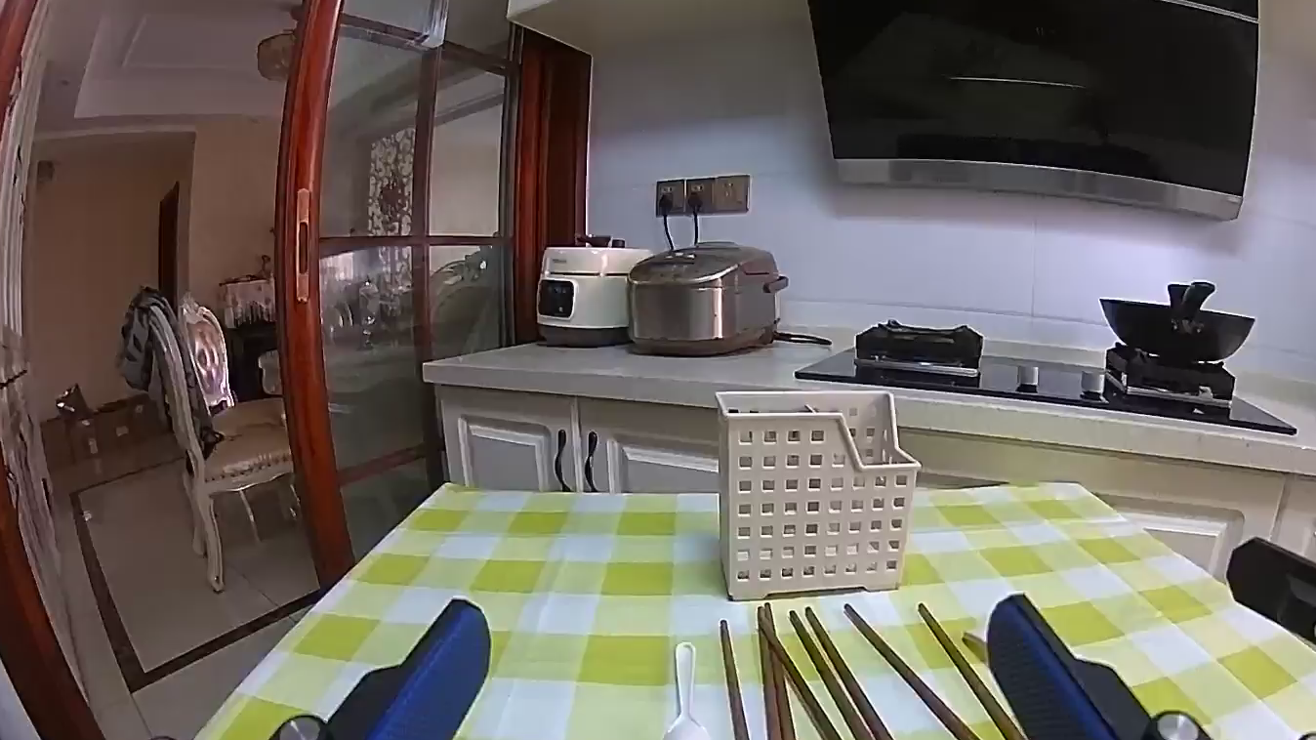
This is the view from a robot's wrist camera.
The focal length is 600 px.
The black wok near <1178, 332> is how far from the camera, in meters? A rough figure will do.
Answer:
Roughly 0.75 meters from the viewpoint.
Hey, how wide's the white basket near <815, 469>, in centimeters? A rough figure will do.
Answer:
15 centimeters or so.
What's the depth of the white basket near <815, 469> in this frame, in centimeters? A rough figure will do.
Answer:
I'd estimate 43 centimeters.
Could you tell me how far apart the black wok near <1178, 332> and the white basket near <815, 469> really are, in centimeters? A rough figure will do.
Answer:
Straight line: 73 centimeters.
